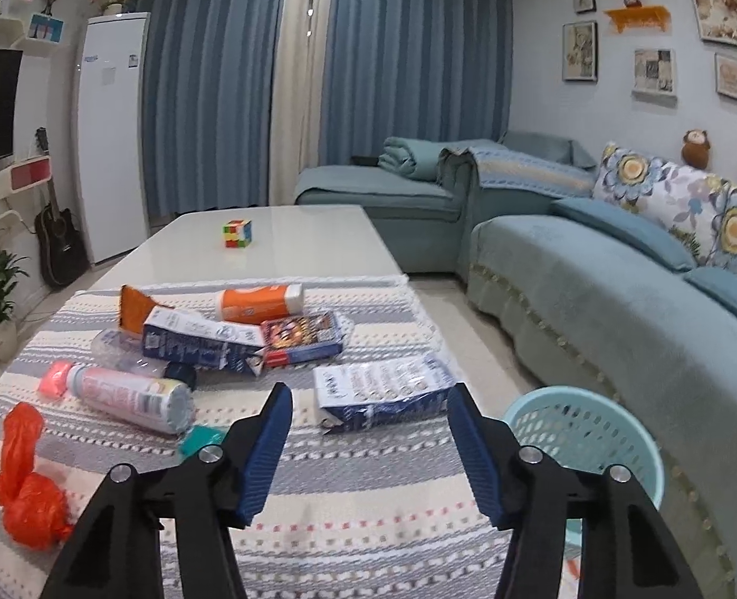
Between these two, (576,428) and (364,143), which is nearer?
(576,428)

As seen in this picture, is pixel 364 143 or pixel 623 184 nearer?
pixel 623 184

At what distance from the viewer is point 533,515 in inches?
2.02

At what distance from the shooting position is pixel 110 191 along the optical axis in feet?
4.907

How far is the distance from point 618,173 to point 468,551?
1.510 m

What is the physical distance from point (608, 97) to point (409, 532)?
2136 millimetres

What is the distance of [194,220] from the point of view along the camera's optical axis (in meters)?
0.995

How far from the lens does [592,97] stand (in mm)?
1319

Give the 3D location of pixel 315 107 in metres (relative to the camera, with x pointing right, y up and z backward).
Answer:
(-0.376, 1.348, -1.991)

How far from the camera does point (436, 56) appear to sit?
189.2cm

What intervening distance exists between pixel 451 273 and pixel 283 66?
1.787m

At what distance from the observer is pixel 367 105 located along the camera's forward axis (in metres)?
2.021

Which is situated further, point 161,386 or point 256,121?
point 256,121

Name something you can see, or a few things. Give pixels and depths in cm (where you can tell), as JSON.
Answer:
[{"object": "light blue basket", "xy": [590, 434], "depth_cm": 41.2}, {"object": "pink spray can", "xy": [130, 391], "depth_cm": 23.4}, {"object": "milk carton", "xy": [384, 391], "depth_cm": 28.8}, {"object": "red plastic bag", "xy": [25, 491]}, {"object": "striped cloth", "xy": [352, 503], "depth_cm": 21.5}]

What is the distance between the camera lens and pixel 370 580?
15.7 centimetres

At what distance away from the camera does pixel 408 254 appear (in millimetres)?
1457

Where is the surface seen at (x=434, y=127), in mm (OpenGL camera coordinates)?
(485, 1284, -2164)

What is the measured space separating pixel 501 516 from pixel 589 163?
2.058 meters
